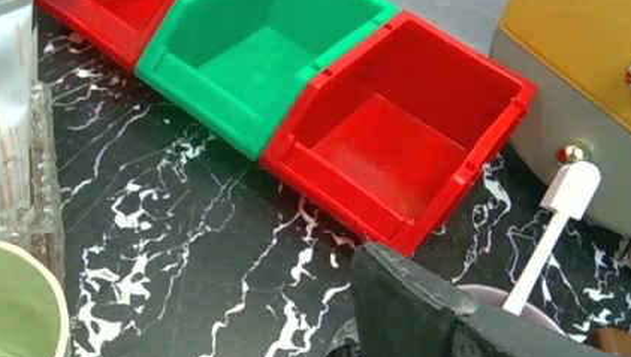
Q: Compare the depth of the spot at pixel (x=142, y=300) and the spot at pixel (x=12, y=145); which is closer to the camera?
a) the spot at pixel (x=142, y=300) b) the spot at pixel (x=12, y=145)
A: b
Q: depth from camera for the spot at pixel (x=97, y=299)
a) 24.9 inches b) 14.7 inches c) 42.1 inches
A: b
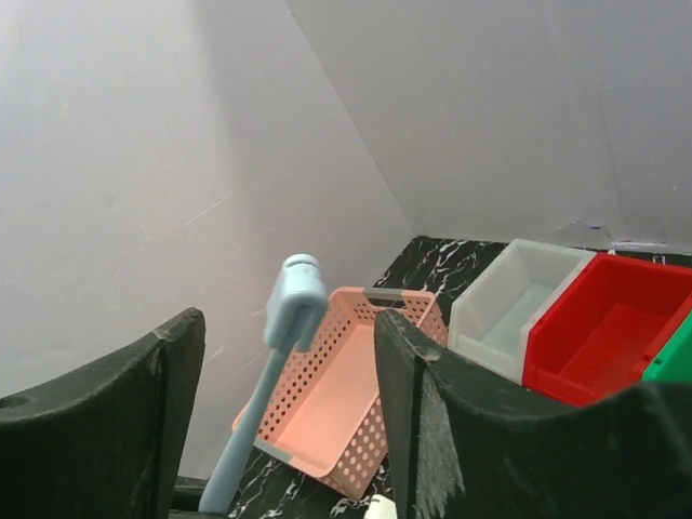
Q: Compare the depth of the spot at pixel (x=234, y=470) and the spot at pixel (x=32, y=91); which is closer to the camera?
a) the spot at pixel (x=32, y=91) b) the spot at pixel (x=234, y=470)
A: b
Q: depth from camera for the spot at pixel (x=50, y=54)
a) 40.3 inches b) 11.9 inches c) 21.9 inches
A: c
